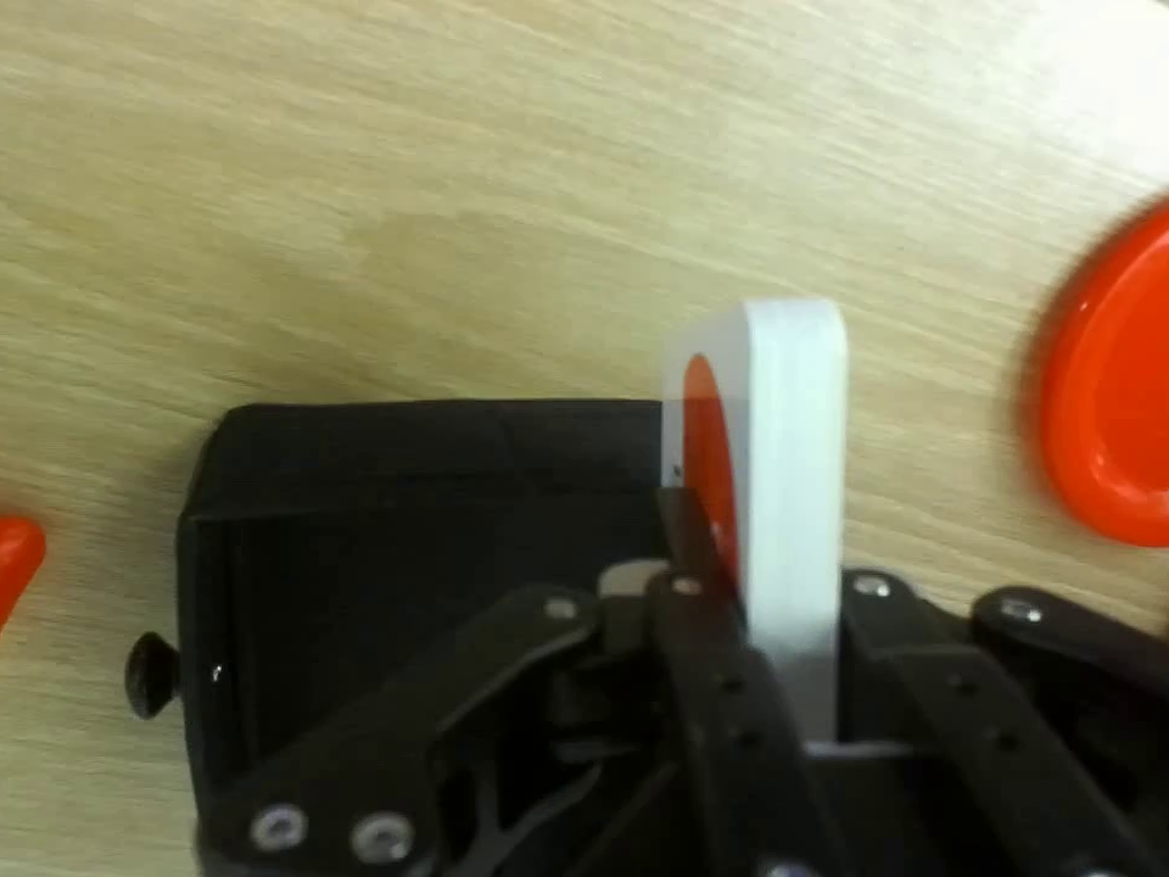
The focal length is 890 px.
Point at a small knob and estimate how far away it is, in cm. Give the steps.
Position in the image: (152, 665)
Edge pixels: (152, 632), (152, 716)
Size in pixels = 716 - 632 = 84 px
Physical size ~ 2.3 cm
Distance = focal length * physical size / size in pixels = 890 * 2.3 / 84 = 24.4 cm
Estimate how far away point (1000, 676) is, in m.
0.10
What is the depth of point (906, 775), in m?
0.09
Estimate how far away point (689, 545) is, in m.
0.14
